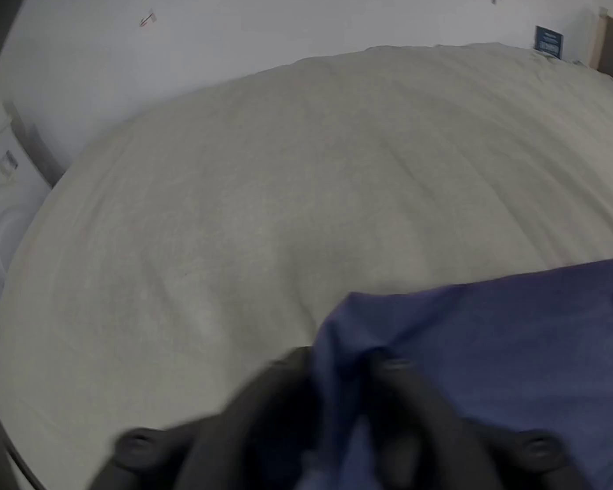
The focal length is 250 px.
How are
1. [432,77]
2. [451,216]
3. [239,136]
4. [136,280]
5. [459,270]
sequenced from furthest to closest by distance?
[432,77] > [239,136] > [136,280] > [451,216] > [459,270]

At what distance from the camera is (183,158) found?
10.05 inches

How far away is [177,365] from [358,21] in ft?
2.493

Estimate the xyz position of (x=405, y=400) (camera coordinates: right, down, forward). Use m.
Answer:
(0.029, 0.049, 0.064)

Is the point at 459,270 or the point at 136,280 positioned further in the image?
the point at 136,280

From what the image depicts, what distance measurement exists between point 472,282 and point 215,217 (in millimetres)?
174

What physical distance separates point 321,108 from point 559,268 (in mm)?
268

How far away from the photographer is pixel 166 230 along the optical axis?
0.187 m

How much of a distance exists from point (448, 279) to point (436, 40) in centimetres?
76.8

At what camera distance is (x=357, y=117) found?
0.744 feet

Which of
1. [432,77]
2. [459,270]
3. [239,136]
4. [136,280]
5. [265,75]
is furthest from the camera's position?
[265,75]

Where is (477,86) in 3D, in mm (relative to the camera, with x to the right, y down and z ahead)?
(231, -225, 245)

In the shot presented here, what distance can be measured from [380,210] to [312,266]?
0.056 m

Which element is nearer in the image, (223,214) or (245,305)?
(245,305)

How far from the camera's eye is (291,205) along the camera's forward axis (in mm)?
169

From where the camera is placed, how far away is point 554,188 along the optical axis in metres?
0.126

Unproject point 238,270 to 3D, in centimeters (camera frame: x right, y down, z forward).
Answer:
(-4.1, 1.5, 14.7)

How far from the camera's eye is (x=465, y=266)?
0.379ft

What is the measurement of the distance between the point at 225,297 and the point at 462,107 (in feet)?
0.956

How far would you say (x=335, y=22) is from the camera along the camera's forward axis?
1.537 ft

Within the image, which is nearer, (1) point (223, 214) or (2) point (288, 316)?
(2) point (288, 316)

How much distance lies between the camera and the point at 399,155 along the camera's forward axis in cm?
17.8

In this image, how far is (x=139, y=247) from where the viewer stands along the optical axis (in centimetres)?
18.4
